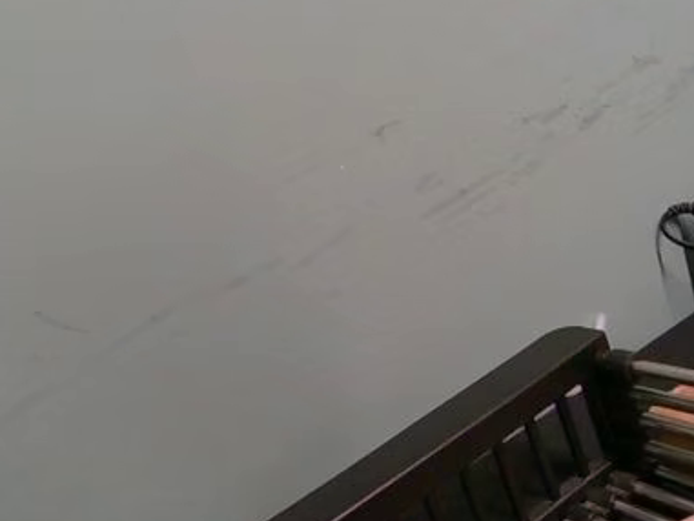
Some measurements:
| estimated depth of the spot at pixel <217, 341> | 44.5 centimetres. |
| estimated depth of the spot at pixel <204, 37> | 39.8 centimetres. |
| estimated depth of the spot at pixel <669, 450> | 42.0 centimetres. |
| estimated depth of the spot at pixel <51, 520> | 42.3 centimetres. |
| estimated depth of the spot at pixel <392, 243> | 49.0 centimetres. |
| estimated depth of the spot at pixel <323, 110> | 44.6 centimetres. |
